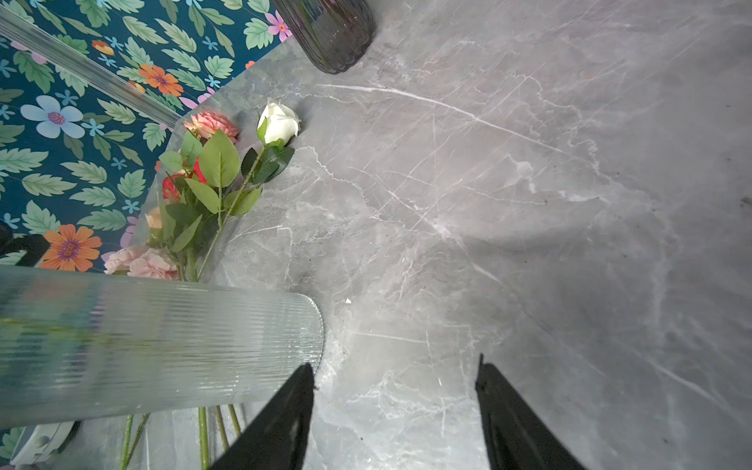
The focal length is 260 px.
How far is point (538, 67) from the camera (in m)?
0.217
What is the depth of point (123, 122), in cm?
68.0
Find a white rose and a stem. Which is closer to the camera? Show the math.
White rose: at (283, 121), depth ≈ 34.5 cm
Stem: at (223, 433), depth ≈ 25.9 cm
Comparison: 25.9 < 34.5
Closer to the camera: stem
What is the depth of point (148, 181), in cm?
70.7
